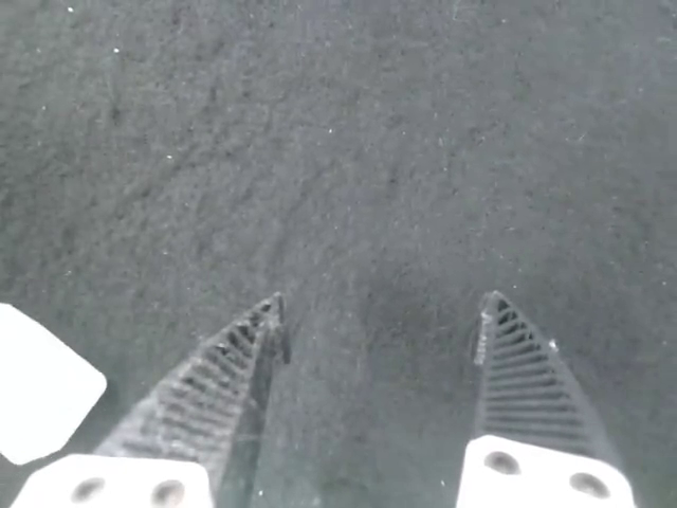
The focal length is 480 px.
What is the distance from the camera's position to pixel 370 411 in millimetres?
166

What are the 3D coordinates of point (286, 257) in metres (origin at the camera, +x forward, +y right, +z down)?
(0.172, -0.017, 0.004)

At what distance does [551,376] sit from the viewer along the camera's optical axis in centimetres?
9.6

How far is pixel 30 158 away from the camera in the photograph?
0.18m

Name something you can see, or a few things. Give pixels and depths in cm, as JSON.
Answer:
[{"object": "counter", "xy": [371, 138], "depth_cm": 17.7}]

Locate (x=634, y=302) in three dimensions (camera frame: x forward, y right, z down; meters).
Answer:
(0.171, 0.107, 0.019)

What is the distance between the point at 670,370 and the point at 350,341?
0.11m

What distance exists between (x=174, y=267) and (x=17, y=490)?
0.302 feet

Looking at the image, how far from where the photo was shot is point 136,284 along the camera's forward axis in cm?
17.1

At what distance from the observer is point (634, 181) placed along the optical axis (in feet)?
0.58

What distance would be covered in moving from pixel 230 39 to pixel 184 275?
0.09 m

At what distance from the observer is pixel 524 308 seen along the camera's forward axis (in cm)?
17.1

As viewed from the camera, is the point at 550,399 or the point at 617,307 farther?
the point at 617,307

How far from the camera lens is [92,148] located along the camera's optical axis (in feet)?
0.58

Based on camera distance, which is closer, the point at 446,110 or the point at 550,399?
the point at 550,399

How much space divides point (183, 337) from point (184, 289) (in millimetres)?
17

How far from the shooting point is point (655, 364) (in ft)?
0.55
